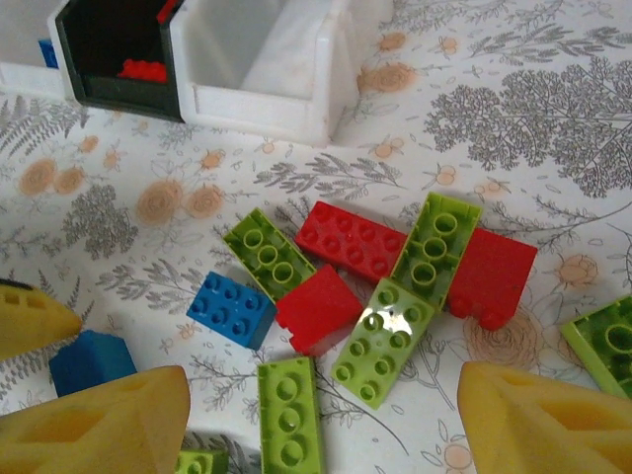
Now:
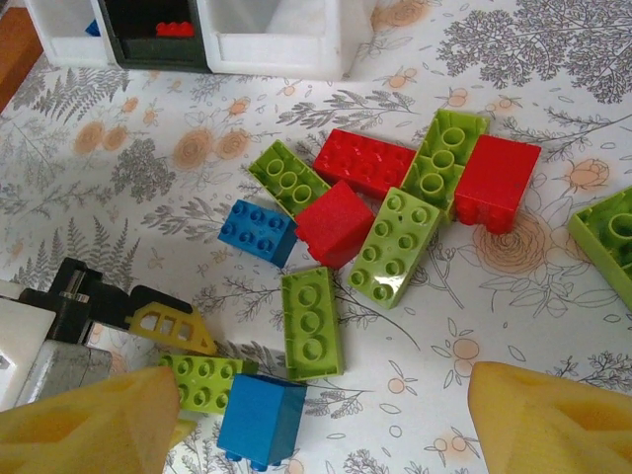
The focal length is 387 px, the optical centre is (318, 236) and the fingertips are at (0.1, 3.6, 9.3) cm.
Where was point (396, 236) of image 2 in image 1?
[387, 333]
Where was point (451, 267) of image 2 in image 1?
[441, 362]
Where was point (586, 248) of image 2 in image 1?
[579, 353]
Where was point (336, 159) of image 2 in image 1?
[320, 236]
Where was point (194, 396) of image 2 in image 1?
out of view
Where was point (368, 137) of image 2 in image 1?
[355, 214]
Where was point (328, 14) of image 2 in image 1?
[317, 83]
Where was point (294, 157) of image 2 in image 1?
[275, 229]
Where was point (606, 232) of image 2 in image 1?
[601, 341]
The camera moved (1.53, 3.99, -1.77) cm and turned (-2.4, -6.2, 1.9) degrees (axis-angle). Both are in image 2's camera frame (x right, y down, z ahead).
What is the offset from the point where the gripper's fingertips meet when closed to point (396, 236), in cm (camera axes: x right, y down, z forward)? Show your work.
Match in image 1: (387, 333)
Lens distortion: small
Corrected for the turn = (387, 333) rotated by (2.4, 6.2, -1.9) degrees = (433, 315)
Disparity in y = 315 - 236 = 79 px
Pixels from centre = 315 - 236 = 79 px
Depth = (focal length * move down - pixels from centre * move ahead) / disparity = (387 * 3.99 - 79 * (-1.77)) / 79 = (1544.13 - (-139.83)) / 79 = 1683.96 / 79 = 21.3 cm
Right of the camera = (x - centre x) * depth / focal length = (396 - 318) * 21.3 / 387 = 4.3 cm
Down from the camera = (y - centre y) * depth / focal length = (236 - 236) * 21.3 / 387 = 0.0 cm
Offset = (right, down, depth) - fingertips = (4.3, 0.0, 21.3) - (0.1, 3.6, 9.3) = (4.2, -3.6, 12.0) cm
If I closed now, would that point be between the fingertips? no
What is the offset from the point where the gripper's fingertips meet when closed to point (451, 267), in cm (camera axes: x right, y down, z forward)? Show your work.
Match in image 1: (441, 362)
Lens distortion: small
Corrected for the turn = (441, 362) rotated by (2.4, 6.2, -1.9) degrees = (491, 344)
Disparity in y = 344 - 267 = 77 px
Pixels from centre = 344 - 236 = 108 px
Depth = (focal length * move down - pixels from centre * move ahead) / disparity = (387 * 3.99 - 108 * (-1.77)) / 77 = (1544.13 - (-191.16)) / 77 = 1735.29 / 77 = 22.5 cm
Right of the camera = (x - centre x) * depth / focal length = (451 - 318) * 22.5 / 387 = 7.7 cm
Down from the camera = (y - centre y) * depth / focal length = (267 - 236) * 22.5 / 387 = 1.8 cm
Offset = (right, down, depth) - fingertips = (7.7, 1.8, 22.5) - (0.1, 3.6, 9.3) = (7.6, -1.8, 13.2) cm
If I closed now, would that point be between the fingertips? no
